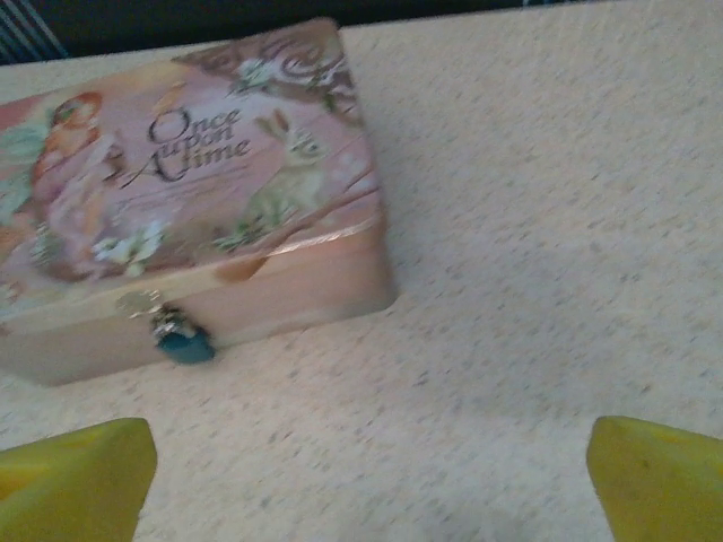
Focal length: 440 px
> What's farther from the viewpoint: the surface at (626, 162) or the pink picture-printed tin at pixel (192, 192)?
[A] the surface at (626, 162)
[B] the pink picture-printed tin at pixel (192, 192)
A
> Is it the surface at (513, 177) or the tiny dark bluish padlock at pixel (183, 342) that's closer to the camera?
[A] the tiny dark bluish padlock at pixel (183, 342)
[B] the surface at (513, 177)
A
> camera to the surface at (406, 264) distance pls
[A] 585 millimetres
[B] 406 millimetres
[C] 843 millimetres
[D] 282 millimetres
D
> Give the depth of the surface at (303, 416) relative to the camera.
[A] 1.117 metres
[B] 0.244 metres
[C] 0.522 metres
B
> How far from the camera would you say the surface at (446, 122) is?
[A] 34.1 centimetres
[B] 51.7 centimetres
A
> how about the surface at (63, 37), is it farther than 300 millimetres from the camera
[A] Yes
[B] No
A
